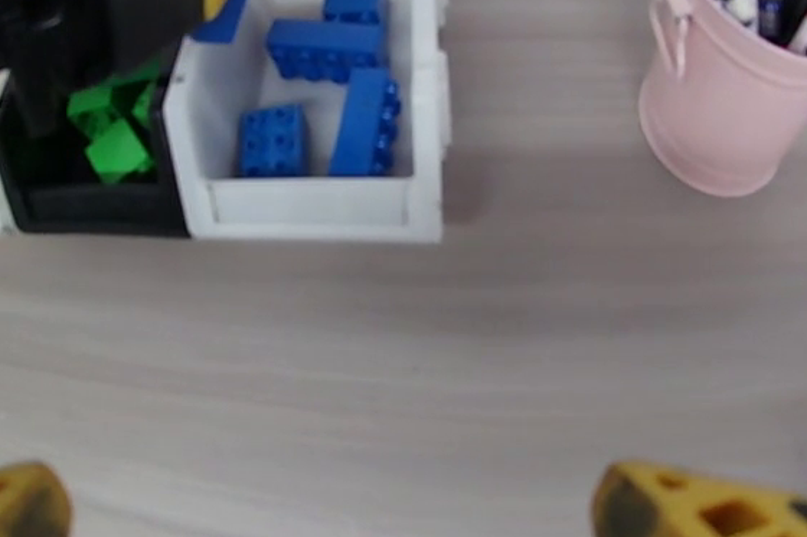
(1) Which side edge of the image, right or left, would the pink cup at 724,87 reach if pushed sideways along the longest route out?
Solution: left
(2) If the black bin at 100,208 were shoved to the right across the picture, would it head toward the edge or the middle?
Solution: the middle
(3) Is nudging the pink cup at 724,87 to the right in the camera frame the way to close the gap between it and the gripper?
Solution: no
